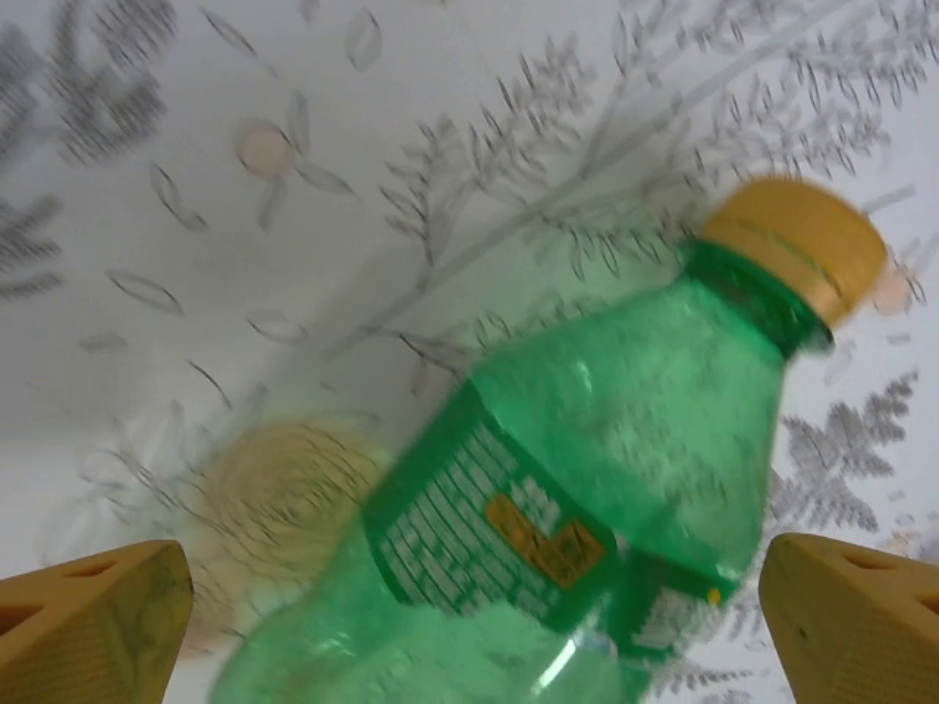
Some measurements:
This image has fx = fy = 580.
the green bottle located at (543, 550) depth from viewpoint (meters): 0.087
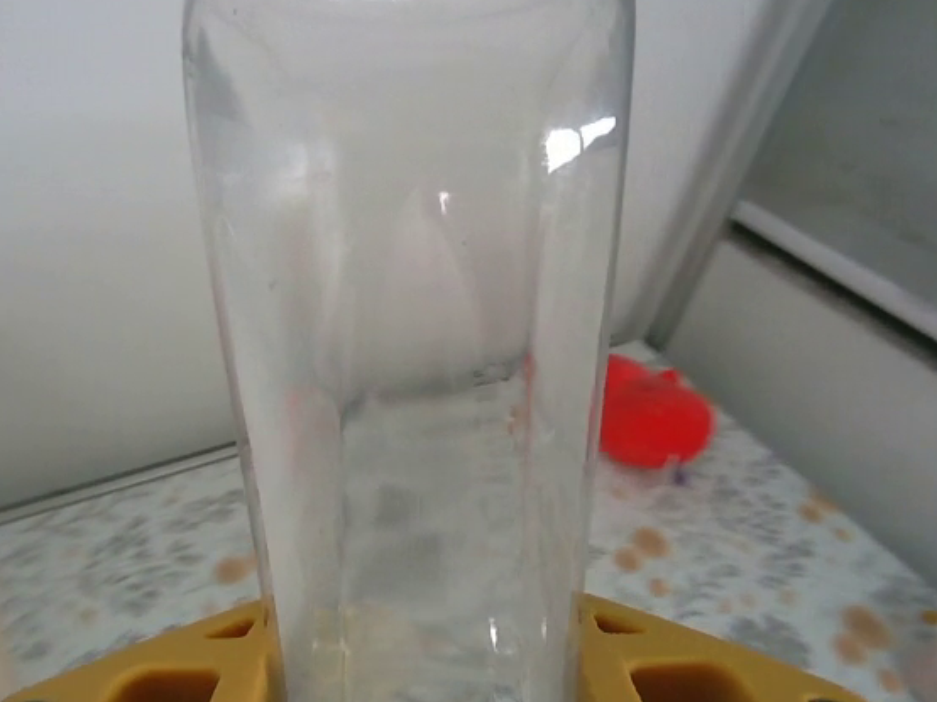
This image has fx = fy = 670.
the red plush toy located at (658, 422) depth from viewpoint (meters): 0.720
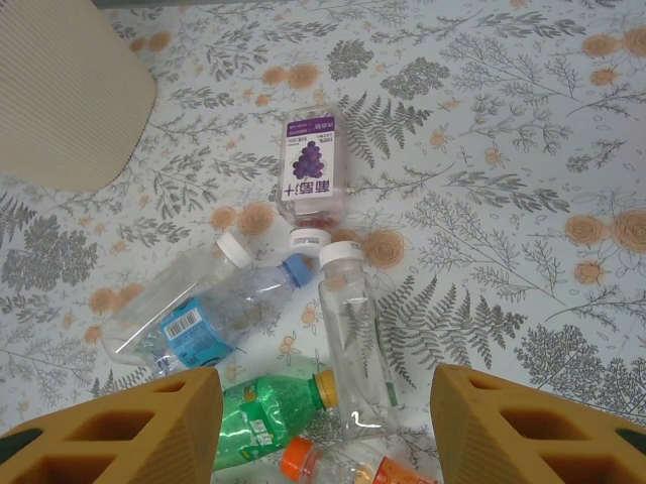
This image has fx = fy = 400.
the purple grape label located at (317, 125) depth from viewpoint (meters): 0.409
